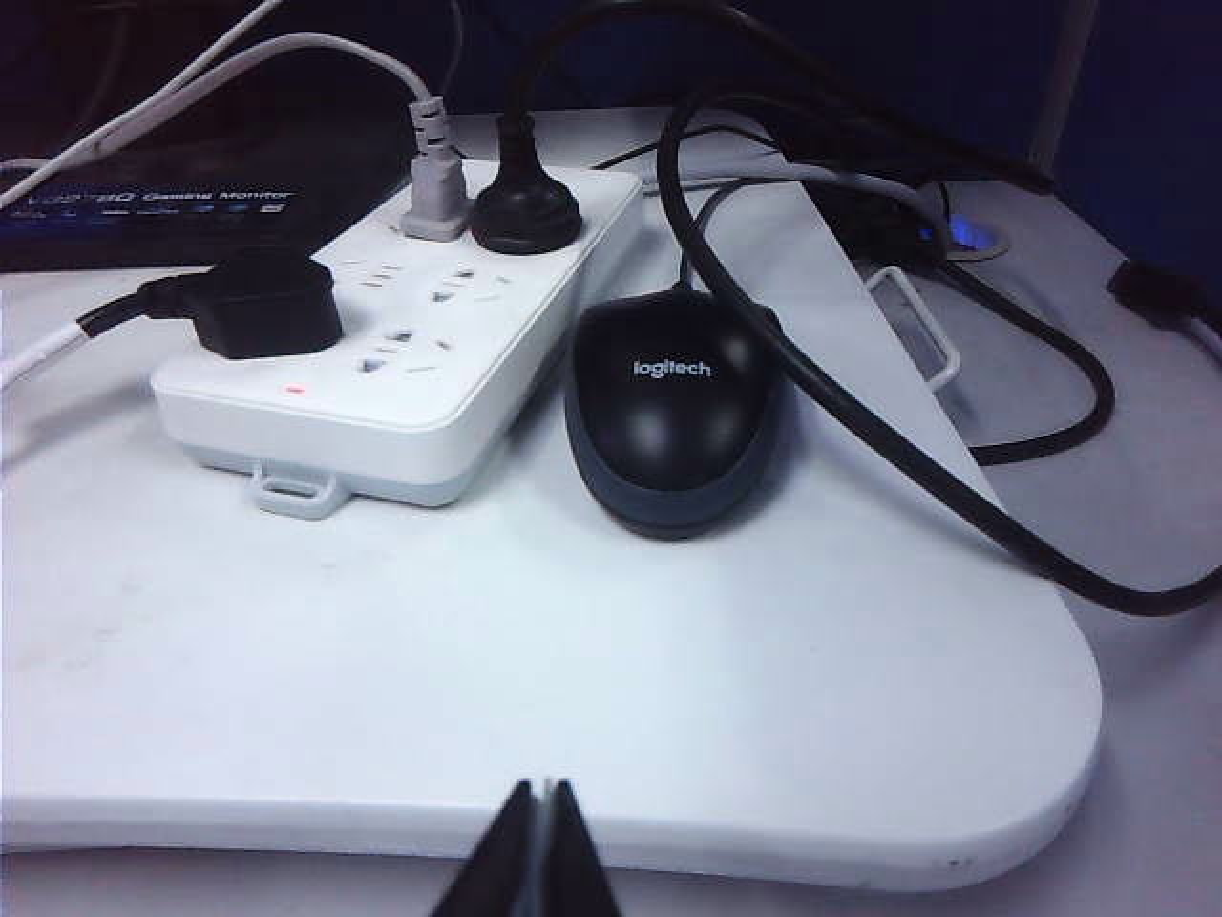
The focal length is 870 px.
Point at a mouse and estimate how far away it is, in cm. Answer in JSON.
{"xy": [673, 390], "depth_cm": 21.6}
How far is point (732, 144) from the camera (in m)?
0.469
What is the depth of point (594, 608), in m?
0.197
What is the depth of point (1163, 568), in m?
0.295
